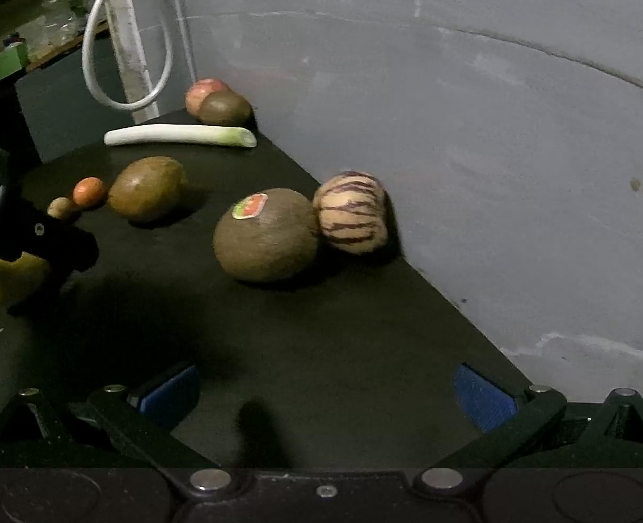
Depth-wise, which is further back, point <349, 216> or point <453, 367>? Point <349, 216>
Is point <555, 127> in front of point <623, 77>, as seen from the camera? No
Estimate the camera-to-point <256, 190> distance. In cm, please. About 33.7 cm
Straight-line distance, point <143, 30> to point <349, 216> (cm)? About 75.0 cm
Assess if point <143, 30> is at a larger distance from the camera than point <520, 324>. Yes
